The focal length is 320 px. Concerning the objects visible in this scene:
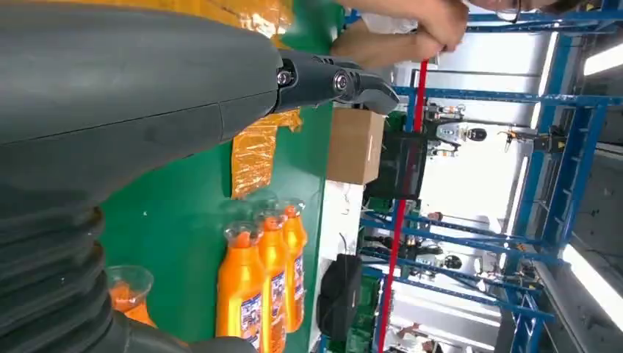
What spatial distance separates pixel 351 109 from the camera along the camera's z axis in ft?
2.760

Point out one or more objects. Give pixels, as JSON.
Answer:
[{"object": "yellow sheet", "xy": [257, 148]}]
